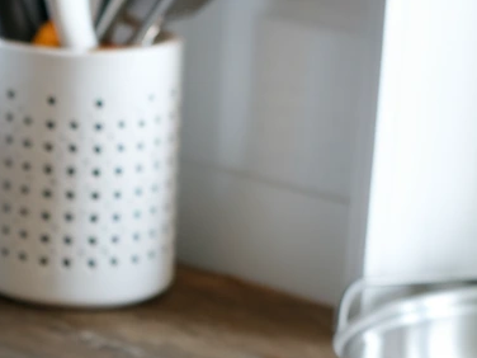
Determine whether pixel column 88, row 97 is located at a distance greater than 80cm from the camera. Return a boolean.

True

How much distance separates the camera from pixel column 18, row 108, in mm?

About 1469mm.

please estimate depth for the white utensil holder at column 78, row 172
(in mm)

About 1465mm.

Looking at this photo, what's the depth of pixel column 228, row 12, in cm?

About 155.8cm.

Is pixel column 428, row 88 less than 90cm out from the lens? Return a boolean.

False

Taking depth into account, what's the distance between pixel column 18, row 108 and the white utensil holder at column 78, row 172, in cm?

About 5.2cm.

